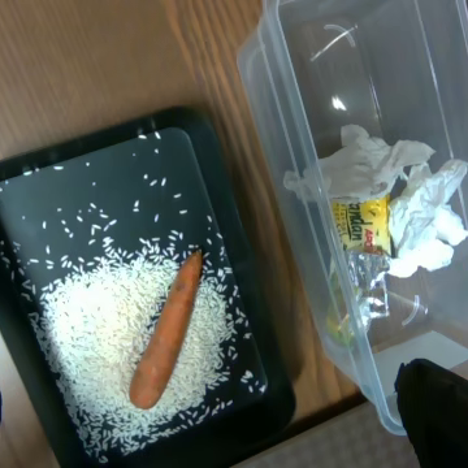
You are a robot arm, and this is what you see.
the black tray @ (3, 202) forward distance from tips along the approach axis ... 22 cm
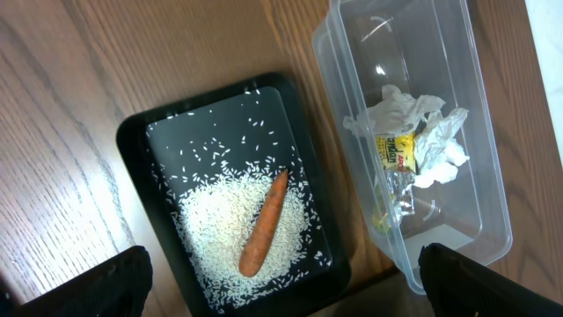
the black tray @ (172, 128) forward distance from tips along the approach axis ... 23 cm
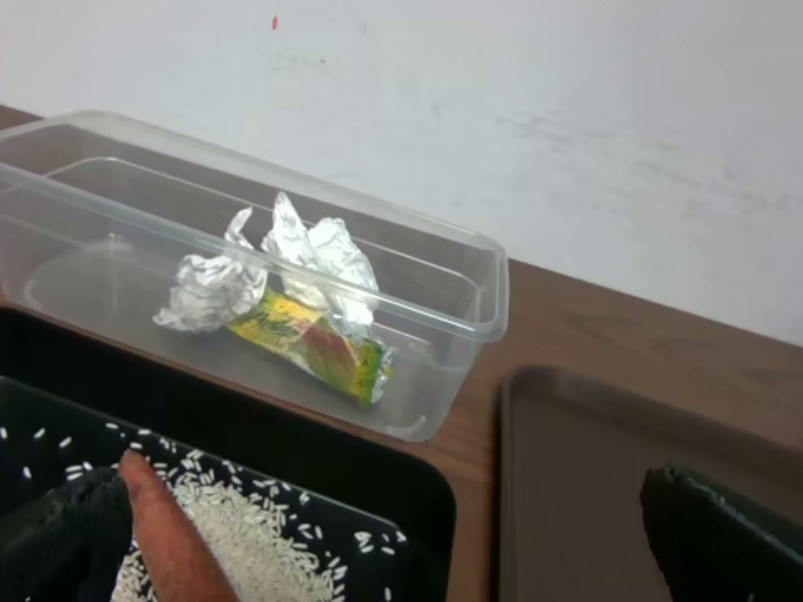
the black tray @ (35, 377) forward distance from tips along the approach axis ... 17 cm
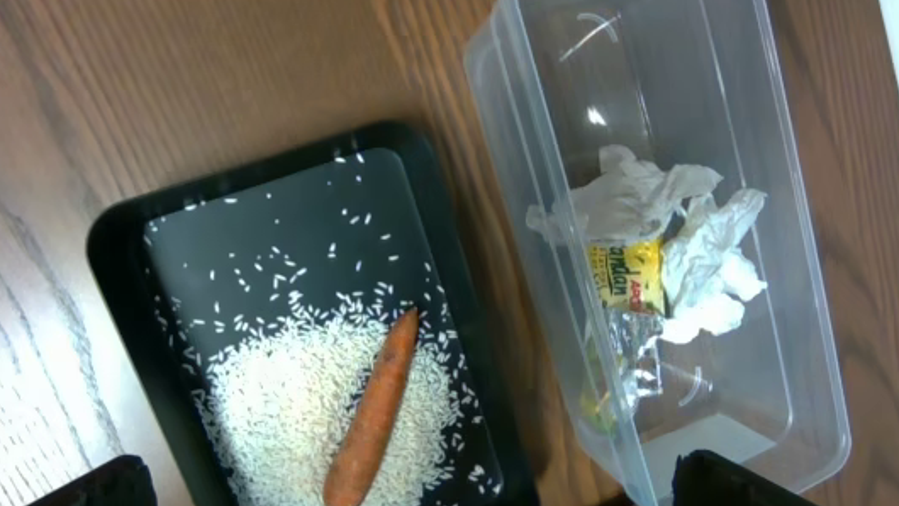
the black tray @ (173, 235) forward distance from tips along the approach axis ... 23 cm
